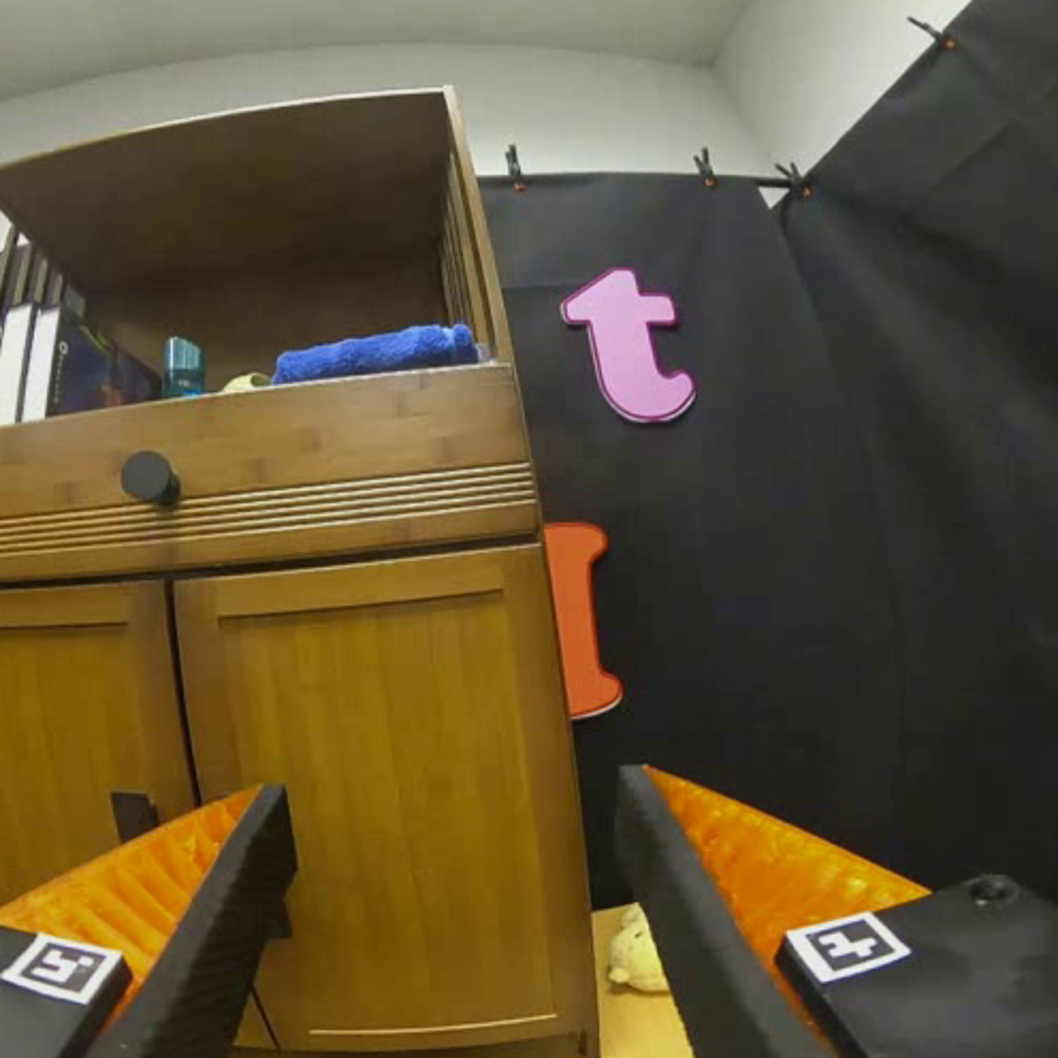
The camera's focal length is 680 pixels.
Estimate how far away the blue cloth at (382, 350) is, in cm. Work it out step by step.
True size ≈ 18.2 cm
Edge pixels: (276, 362), (473, 341)
Size in the image = √((473 - 276)² + (362 - 341)²) = 198 px
Distance from the camera = focal length · true size / size in the image = 680 · 18.2 / 198 = 62.5 cm
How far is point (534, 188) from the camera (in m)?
1.145
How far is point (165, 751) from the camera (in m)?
0.471
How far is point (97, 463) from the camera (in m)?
0.527
